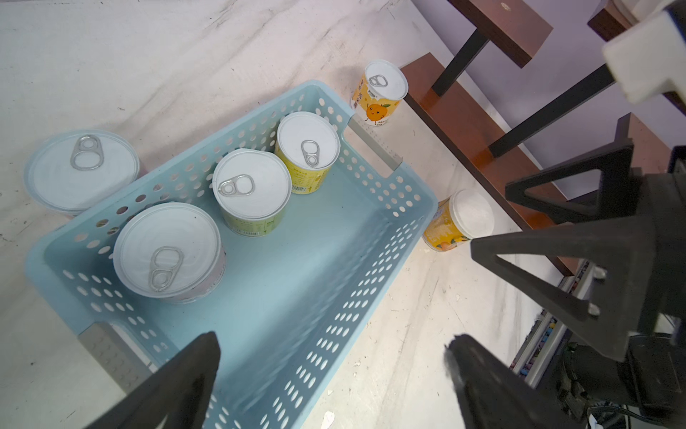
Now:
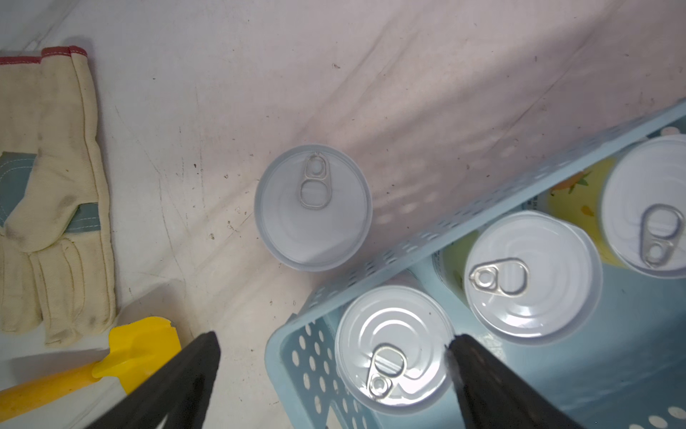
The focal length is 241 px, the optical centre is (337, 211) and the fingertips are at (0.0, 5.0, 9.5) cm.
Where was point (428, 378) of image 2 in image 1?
[203, 260]
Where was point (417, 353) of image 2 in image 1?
[191, 245]
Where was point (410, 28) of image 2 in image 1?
[177, 89]
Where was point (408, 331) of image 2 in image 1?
[180, 231]
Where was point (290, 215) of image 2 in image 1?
[63, 177]
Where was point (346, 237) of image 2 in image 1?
[115, 184]
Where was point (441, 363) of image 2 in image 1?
[211, 247]
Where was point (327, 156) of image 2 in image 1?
[98, 136]
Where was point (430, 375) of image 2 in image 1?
[205, 258]
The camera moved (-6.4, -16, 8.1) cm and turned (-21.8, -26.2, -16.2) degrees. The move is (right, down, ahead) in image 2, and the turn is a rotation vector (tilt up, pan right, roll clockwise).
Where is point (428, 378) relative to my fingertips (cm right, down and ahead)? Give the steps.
In image 1: (203, 260)
Lens distortion: small
With the camera's turn undone = (203, 260) rotated by (21.8, 26.2, 16.2) degrees = (329, 146)
Shift in y = 146 − 378 = -232 px
Pixels from centre = 146 − 211 = -65 px
Depth = (focal length × move down − pixels from centre × move ahead) / shift = (241 × (-16) − (-65) × 8.1) / (-232) = (-3856 − (-526.5)) / (-232) = -3329.5 / (-232) = 14.4 cm
Right of the camera ≈ 5.5 cm
Down from the camera ≈ 9.4 cm
Offset = (right, down, depth) − fingertips = (5.5, 9.4, 14.4) − (0.0, 5.0, 9.5) = (5.5, 4.4, 4.9) cm
If I closed now, would that point be between the fingertips? no
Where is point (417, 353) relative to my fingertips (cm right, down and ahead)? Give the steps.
In image 1: (191, 245)
Lens distortion: small
With the camera's turn undone = (191, 245) rotated by (21.8, 26.2, 16.2) degrees = (322, 130)
Shift in y = 130 − 353 = -223 px
Pixels from centre = 130 − 211 = -81 px
Depth = (focal length × move down − pixels from centre × move ahead) / shift = (241 × (-16) − (-81) × 8.1) / (-223) = (-3856 − (-656.1)) / (-223) = -3199.9 / (-223) = 14.3 cm
Right of the camera ≈ 4.8 cm
Down from the camera ≈ 7.9 cm
Offset = (right, down, depth) − fingertips = (4.8, 7.9, 14.3) − (0.0, 5.0, 9.5) = (4.8, 2.9, 4.8) cm
If I closed now, would that point be between the fingertips? no
